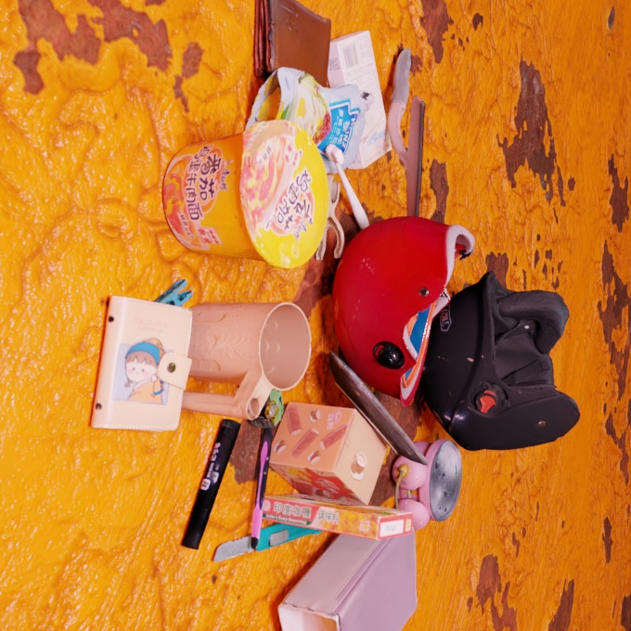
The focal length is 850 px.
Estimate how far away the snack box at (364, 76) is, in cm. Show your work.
Endpoints: (343, 35), (369, 165)
Real span ≈ 16.7 cm
Span in the image = sqrt((369 - 343)^2 + (165 - 35)^2) = 133 px
Depth = focal length * real span / span in the image = 850 * 16.7 / 133 = 106.7 cm
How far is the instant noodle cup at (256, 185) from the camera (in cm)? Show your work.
Endpoints: (162, 194), (329, 194)
Real span ≈ 16.0 cm
Span in the image = 329 - 162 = 167 px
Depth = focal length * real span / span in the image = 850 * 16.0 / 167 = 81.4 cm
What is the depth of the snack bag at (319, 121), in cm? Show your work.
Endpoints: (254, 99), (362, 135)
Real span ≈ 12.9 cm
Span in the image = sqrt((362 - 254)^2 + (135 - 99)^2) = 114 px
Depth = focal length * real span / span in the image = 850 * 12.9 / 114 = 96.2 cm
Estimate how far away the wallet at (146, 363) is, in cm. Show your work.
Endpoints: (152, 301), (135, 430)
Real span ≈ 11.6 cm
Span in the image = sqrt((152 - 135)^2 + (430 - 301)^2) = 130 px
Depth = focal length * real span / span in the image = 850 * 11.6 / 130 = 75.8 cm
